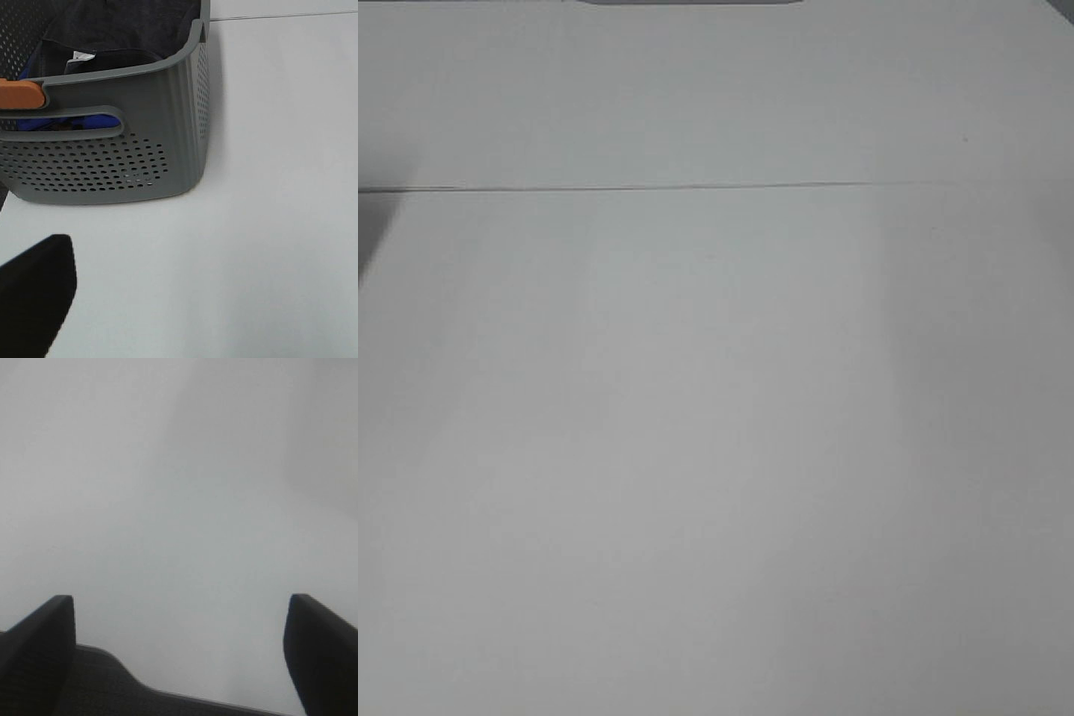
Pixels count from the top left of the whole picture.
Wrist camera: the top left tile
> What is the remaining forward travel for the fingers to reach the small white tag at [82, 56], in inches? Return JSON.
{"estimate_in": 13.6}
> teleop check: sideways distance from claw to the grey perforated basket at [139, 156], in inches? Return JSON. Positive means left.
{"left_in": 3.0}
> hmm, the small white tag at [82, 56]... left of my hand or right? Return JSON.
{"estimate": "left"}
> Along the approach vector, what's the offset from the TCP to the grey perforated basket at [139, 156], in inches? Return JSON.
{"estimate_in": 9.6}
